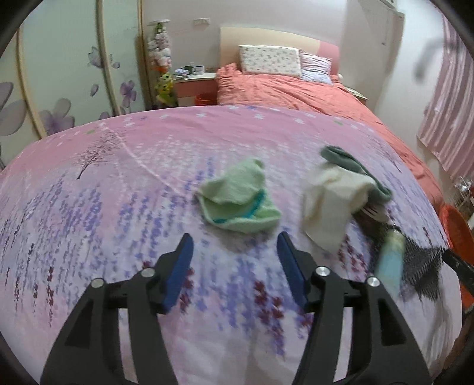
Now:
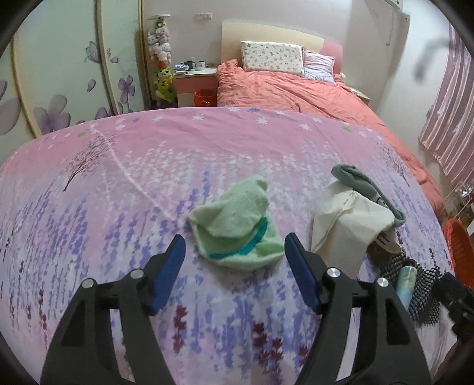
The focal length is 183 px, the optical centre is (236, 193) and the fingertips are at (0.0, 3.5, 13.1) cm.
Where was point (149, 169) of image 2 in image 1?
[159, 157]
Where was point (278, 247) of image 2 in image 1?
[275, 213]
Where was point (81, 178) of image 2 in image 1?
[95, 167]
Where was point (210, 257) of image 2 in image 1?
[215, 222]
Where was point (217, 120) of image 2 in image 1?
[218, 116]
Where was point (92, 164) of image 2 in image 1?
[105, 155]
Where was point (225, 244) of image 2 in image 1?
[228, 209]
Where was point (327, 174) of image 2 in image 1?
[318, 158]
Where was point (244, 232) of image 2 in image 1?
[245, 199]
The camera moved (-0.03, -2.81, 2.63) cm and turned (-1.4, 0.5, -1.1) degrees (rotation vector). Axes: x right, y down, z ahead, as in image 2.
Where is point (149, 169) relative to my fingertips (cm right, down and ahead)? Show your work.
Match in image 1: (159, 157)
Lens distortion: too large to triangulate
Depth ≈ 20.3 cm
Right of the camera ≈ -10.6 cm
Down from the camera ≈ -2.9 cm
Offset = (right, down, depth) - fingertips = (-10.6, -2.9, 20.3) - (0.0, 3.5, 13.1) = (-10.6, -6.4, 7.2) cm
Would the fingertips close on that exact spot? no
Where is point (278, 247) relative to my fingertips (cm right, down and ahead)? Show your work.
Match in image 1: (275, 213)
Lens distortion: small
Corrected for the turn = (275, 213) rotated by (1.4, -0.5, 1.1) degrees = (273, 209)
Disparity in y = 209 - 247 = -38 px
Pixels from centre = 209 - 193 = 16 px
Depth = (focal length × move down - pixels from centre × move ahead) / disparity = (183 × (-2.81) - 16 × 2.63) / (-38) = (-514.23 - 42.08) / (-38) = -556.31 / (-38) = 14.6 cm
Right of the camera ≈ 3.6 cm
Down from the camera ≈ 4.6 cm
Offset = (right, down, depth) - fingertips = (3.6, 4.6, 14.6) - (0.0, 3.5, 13.1) = (3.6, 1.1, 1.5) cm
Would the fingertips close on that exact spot? maybe
